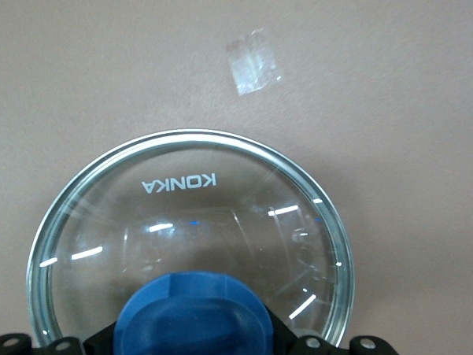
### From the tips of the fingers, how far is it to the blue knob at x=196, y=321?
0.049m

